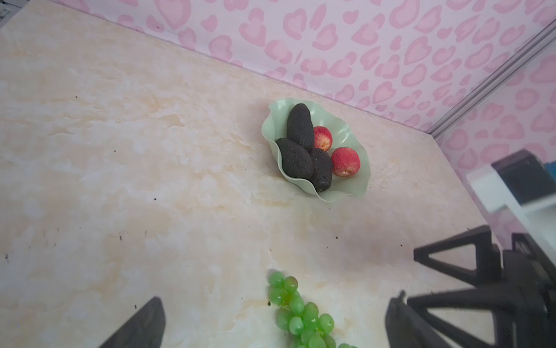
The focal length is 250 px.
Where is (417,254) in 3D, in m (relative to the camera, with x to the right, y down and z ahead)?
(0.165, 0.089, 0.298)

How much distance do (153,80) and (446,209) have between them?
734 millimetres

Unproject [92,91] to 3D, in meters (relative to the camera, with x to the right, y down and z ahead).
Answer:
(-0.291, -0.121, 0.380)

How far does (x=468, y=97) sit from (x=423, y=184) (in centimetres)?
38.2

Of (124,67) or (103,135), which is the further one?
(124,67)

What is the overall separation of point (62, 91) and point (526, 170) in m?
0.543

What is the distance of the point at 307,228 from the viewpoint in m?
0.415

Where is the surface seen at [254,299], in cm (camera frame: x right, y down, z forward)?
(-3.0, 14.9, 31.6)

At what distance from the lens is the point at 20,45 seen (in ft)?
1.208

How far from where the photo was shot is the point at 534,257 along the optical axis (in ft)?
0.684

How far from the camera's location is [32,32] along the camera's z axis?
393 millimetres

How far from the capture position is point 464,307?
0.634ft

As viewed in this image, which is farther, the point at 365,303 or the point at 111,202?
the point at 365,303

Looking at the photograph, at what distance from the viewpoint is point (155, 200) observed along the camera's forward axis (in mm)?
331

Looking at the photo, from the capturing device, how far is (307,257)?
0.384m

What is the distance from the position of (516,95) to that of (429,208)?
0.449m

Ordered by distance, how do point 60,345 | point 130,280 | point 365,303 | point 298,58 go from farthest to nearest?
point 298,58
point 365,303
point 130,280
point 60,345

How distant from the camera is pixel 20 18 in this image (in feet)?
1.300

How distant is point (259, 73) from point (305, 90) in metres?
0.129

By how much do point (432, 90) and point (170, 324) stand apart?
0.885 m

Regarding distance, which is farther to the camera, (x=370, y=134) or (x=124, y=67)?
(x=370, y=134)

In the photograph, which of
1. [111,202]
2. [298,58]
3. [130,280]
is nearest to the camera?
[130,280]

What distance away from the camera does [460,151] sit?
2.787ft
